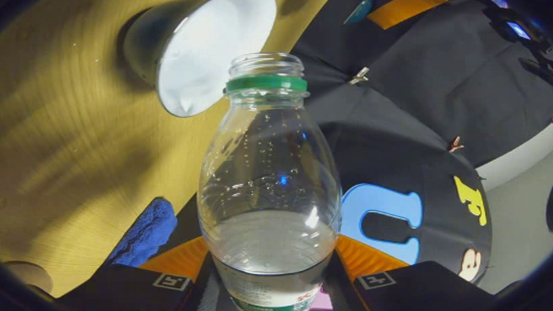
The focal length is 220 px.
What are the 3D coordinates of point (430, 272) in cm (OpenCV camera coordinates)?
(7.0, 6.1, 6.5)

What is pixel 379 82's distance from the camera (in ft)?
1.757

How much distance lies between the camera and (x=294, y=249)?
8.2cm

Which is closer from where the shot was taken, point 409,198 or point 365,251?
point 365,251

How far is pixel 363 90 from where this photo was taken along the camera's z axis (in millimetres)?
538

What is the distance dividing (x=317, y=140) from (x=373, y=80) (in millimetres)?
570

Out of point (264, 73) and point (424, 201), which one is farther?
point (424, 201)

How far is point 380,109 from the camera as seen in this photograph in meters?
0.547

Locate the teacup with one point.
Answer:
(206, 52)

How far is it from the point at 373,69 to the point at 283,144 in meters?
0.605

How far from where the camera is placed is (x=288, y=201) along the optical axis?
0.080 metres

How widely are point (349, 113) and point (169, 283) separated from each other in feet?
1.850

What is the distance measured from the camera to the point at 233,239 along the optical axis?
0.083 meters

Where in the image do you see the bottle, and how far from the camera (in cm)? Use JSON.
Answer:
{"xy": [268, 187], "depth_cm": 8.0}

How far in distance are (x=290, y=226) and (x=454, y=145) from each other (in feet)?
2.548

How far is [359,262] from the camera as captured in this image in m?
0.090

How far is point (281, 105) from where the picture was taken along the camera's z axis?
0.086 metres

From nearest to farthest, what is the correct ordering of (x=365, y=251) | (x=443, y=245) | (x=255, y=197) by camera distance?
(x=255, y=197) → (x=365, y=251) → (x=443, y=245)

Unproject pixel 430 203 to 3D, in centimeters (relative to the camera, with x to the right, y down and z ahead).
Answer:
(46.9, 16.6, 51.8)
